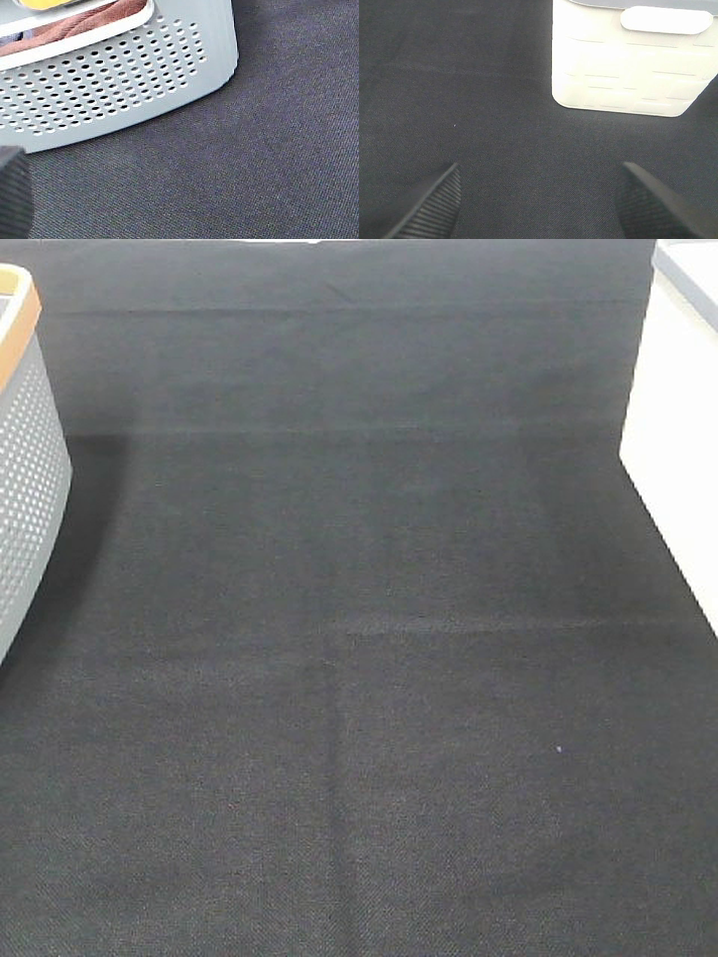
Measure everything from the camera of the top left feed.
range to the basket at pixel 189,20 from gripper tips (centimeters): 24.3
